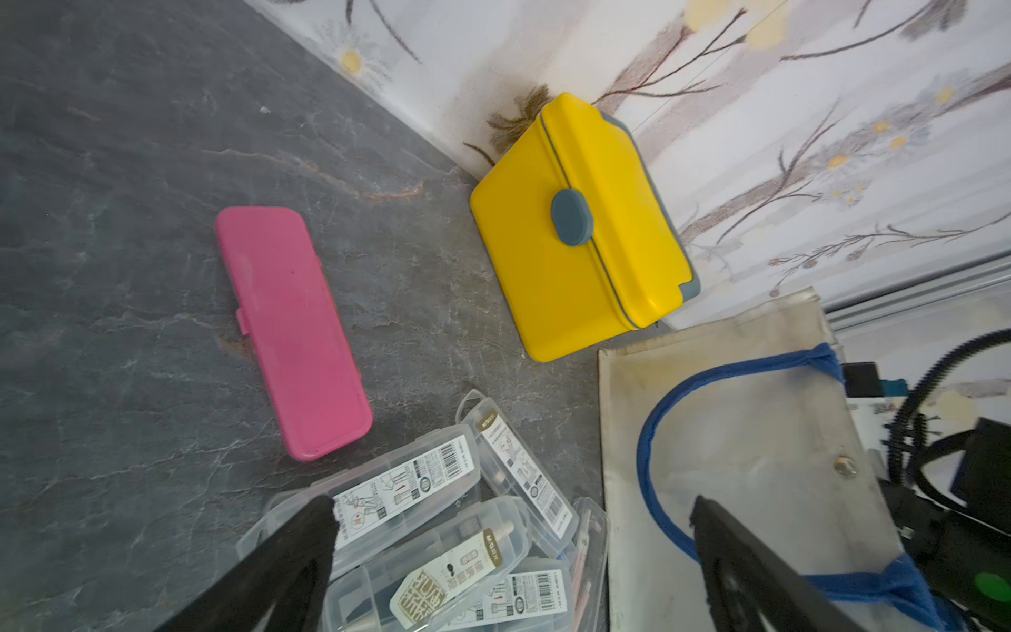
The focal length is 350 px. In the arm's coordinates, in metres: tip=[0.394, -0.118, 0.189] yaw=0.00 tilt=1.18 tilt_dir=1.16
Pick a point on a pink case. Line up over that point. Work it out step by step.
Pink case: pixel (286, 314)
Spot straight below the gripper: (307, 527)
Gap right in the picture ≈ -0.047 m
Gap up in the picture ≈ 0.106 m
Picture right, in the arm's axes = (cos(yaw), sin(yaw)) = (cos(0.00), sin(0.00)) = (1.000, 0.000)
Picture up, in the arm's axes = (-sin(yaw), cos(yaw)) = (0.000, 1.000)
Move = gap right * picture right + gap up * picture up = -0.047 * (1.000, 0.000) + 0.106 * (0.000, 1.000) = (-0.047, 0.106) m
Goal = tip + move = (0.394, -0.118) + (-0.047, 0.106) = (0.347, -0.012) m
Length of the move = sqrt((-0.047)^2 + 0.106^2) = 0.116 m
Already lined up (within 0.02 m)? 0.116 >= 0.02, so no
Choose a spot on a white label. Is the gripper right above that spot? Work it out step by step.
White label: pixel (374, 501)
Spot straight below the gripper: (307, 527)
Gap right in the picture ≈ 0.019 m
Gap up in the picture ≈ 0.011 m
Picture right, in the arm's axes = (cos(yaw), sin(yaw)) = (cos(0.00), sin(0.00)) = (1.000, 0.000)
Picture up, in the arm's axes = (-sin(yaw), cos(yaw)) = (0.000, 1.000)
Move = gap right * picture right + gap up * picture up = 0.019 * (1.000, 0.000) + 0.011 * (0.000, 1.000) = (0.019, 0.011) m
Goal = tip + move = (0.394, -0.118) + (0.019, 0.011) = (0.413, -0.107) m
Length of the move = sqrt(0.019^2 + 0.011^2) = 0.022 m
Lined up (within 0.02 m)? 0.022 >= 0.02, so no
